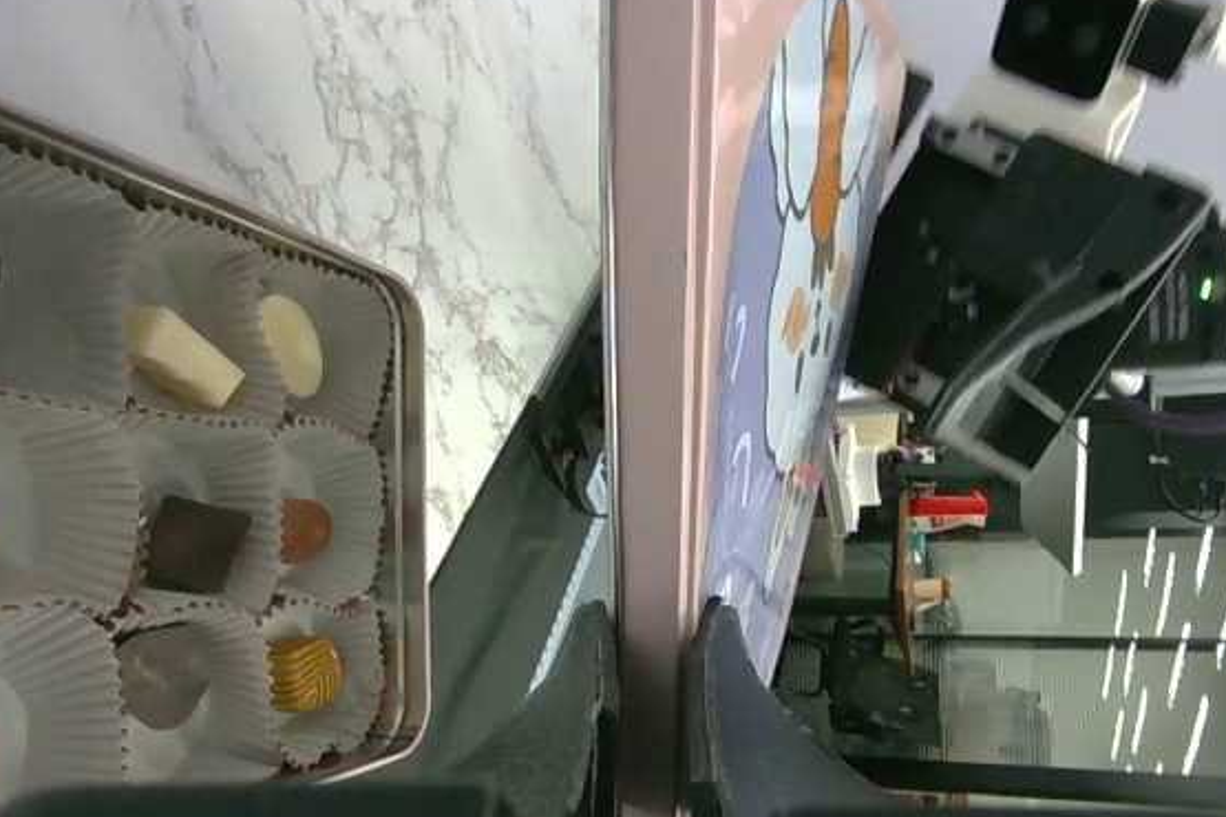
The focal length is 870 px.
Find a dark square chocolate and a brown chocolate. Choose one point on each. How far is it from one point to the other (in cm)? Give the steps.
Dark square chocolate: at (197, 537), depth ≈ 27.3 cm
Brown chocolate: at (305, 520), depth ≈ 32.0 cm
Difference across the image ≈ 1.6 cm
Depth difference = 32.0 − 27.3 = 4.7 cm
Distance = √(difference across the image² + depth difference²) = √(1.6² + 4.7²) = 5.0 cm
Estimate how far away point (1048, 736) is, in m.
4.27
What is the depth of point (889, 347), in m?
0.29
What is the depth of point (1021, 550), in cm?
469.7
